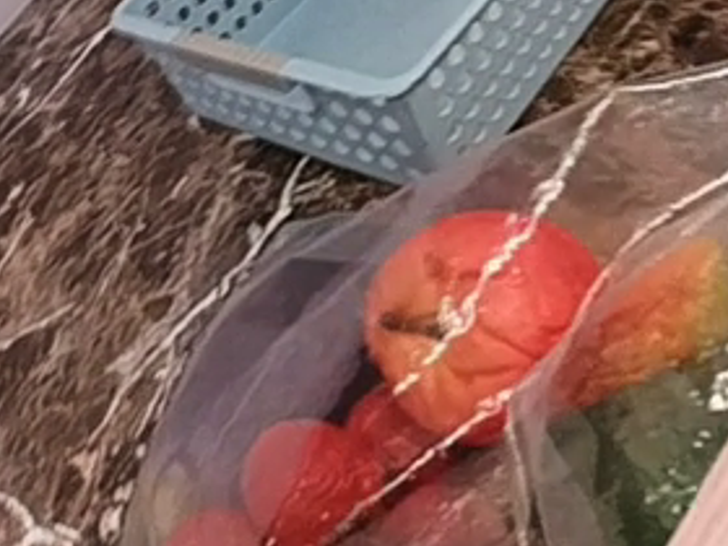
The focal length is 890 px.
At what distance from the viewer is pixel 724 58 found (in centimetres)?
40.0

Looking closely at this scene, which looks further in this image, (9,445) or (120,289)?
(120,289)

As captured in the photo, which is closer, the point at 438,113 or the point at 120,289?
the point at 438,113

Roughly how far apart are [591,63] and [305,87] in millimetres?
148

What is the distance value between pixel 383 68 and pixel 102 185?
176 mm

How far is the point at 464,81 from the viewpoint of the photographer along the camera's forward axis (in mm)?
367

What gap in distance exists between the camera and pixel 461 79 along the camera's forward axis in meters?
0.364

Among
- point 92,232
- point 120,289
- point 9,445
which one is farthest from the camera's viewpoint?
point 92,232

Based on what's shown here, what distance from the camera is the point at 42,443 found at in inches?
15.69

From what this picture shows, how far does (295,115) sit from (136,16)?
11.8cm

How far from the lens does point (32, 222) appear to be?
1.660ft

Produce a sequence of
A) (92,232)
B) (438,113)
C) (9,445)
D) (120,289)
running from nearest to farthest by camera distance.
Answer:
(438,113) < (9,445) < (120,289) < (92,232)

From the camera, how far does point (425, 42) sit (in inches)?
18.79

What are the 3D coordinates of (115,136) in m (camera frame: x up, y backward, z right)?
(0.082, -0.530, -0.153)

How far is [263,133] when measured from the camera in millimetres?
458

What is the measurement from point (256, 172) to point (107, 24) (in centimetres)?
24.7

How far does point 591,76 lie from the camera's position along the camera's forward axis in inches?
16.64

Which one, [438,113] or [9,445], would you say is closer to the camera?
[438,113]

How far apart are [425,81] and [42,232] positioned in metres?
0.264

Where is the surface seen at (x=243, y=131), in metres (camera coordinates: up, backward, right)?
(0.077, -0.486, -0.067)

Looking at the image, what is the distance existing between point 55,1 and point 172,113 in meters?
0.249

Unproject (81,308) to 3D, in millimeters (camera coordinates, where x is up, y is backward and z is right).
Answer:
(-19, -446, -145)

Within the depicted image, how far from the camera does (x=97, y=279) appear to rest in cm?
45.5
